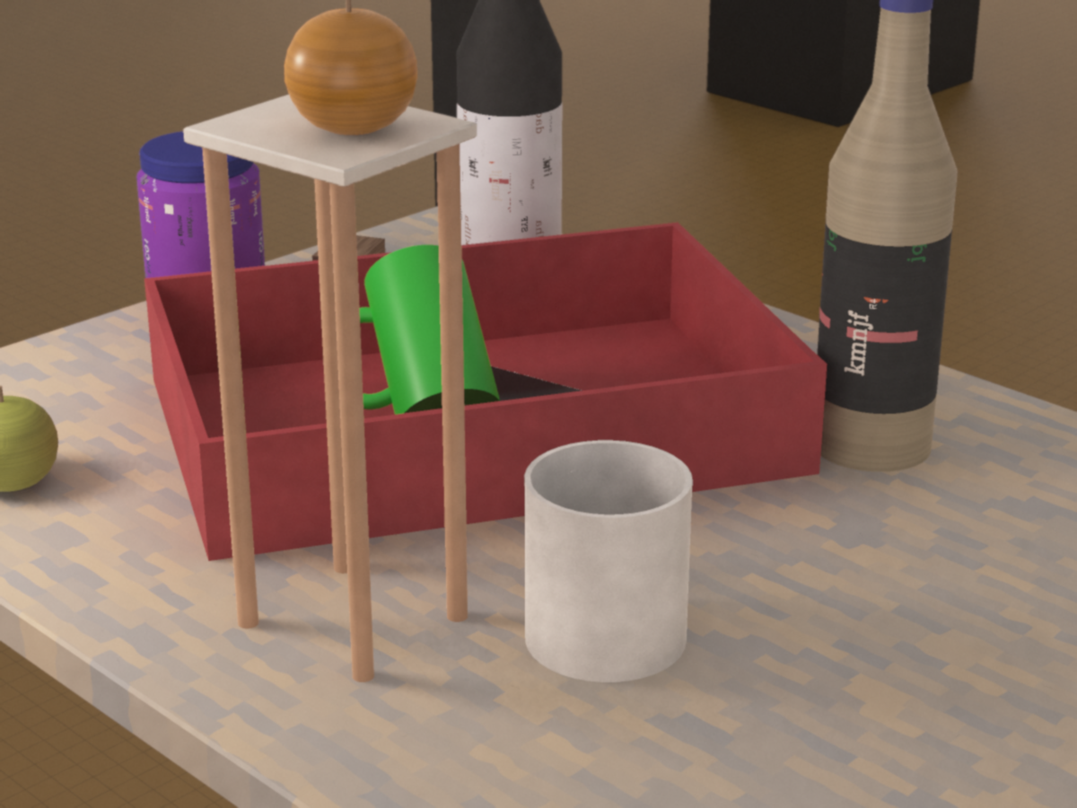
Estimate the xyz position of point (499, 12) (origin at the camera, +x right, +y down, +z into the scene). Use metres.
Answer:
(-0.027, -0.274, 1.404)

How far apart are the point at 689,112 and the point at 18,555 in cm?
338.5

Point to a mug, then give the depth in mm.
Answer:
[607, 564], 1007 mm

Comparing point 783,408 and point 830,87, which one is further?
point 830,87

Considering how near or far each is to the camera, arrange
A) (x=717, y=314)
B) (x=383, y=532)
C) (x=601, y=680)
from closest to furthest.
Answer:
(x=601, y=680) < (x=383, y=532) < (x=717, y=314)

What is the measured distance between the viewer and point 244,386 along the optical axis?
4.460ft

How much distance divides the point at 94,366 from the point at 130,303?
2058mm

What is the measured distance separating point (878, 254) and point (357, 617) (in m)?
0.39

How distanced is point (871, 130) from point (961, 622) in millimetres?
294

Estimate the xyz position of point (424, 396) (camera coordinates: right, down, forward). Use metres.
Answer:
(-0.069, -0.005, 1.226)

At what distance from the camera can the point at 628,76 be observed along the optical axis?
4657 millimetres

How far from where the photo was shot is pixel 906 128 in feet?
3.84

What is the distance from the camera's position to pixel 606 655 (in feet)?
3.38

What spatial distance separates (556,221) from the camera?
1.48 metres

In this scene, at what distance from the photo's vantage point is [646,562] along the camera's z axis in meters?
1.01

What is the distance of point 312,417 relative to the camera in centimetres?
131.6

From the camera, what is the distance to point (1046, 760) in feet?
3.20

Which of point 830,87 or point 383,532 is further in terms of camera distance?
point 830,87
